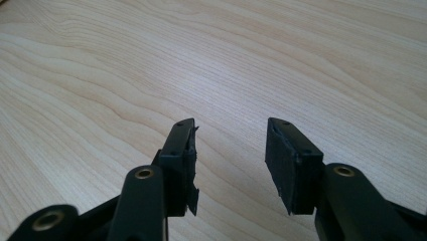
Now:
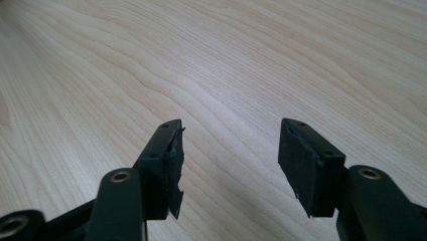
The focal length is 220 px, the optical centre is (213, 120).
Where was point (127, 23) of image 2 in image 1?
[93, 47]
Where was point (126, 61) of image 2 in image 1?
[98, 92]
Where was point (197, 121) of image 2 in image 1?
hidden
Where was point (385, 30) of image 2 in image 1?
[373, 13]
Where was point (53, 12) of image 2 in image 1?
[11, 46]
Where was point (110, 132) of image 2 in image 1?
[92, 178]
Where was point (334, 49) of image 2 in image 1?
[322, 44]
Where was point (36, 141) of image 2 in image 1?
[12, 201]
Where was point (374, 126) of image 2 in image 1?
[378, 126]
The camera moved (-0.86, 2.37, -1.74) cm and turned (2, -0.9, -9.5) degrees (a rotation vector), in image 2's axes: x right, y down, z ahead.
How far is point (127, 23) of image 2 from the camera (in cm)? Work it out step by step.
In image 1: (93, 47)
Lens distortion: small
Corrected for the turn = (93, 47) rotated by (-2, 0.9, 9.5) degrees = (112, 38)
Disparity in x = 112 - 127 = -15 px
Pixels from centre = 112 - 213 = -101 px
Depth = (focal length × move right - pixels from centre × move ahead) / disparity = (220 × (-0.86) - (-101) × (-1.74)) / (-15) = (-189.2 - 175.74) / (-15) = -364.94 / (-15) = 24.3 cm
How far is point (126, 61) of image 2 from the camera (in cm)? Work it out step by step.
In image 1: (98, 92)
Lens distortion: small
Corrected for the turn = (98, 92) rotated by (-2, 0.9, 9.5) degrees = (108, 82)
Disparity in y = 82 - 61 = 21 px
Pixels from centre = 82 - 120 = -38 px
Depth = (focal length × move down - pixels from centre × move ahead) / disparity = (220 × 2.37 - (-38) × (-1.74)) / 21 = (521.4 - 66.12) / 21 = 455.28 / 21 = 21.7 cm
